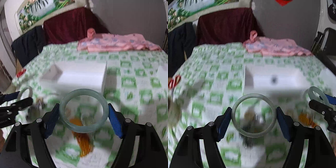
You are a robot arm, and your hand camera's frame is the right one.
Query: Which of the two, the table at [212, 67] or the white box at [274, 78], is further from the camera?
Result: The table.
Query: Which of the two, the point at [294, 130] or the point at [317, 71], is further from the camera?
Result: The point at [317, 71].
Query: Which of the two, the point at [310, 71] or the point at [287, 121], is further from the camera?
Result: The point at [310, 71].
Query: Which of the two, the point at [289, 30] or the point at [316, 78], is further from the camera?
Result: The point at [289, 30].
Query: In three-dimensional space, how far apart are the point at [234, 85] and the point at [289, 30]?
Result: Approximately 79.8 centimetres.
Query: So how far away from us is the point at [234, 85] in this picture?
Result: Approximately 23.1 centimetres.
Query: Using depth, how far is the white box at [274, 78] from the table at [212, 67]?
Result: Approximately 25.2 centimetres.
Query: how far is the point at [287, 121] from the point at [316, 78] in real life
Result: Approximately 33.7 centimetres.
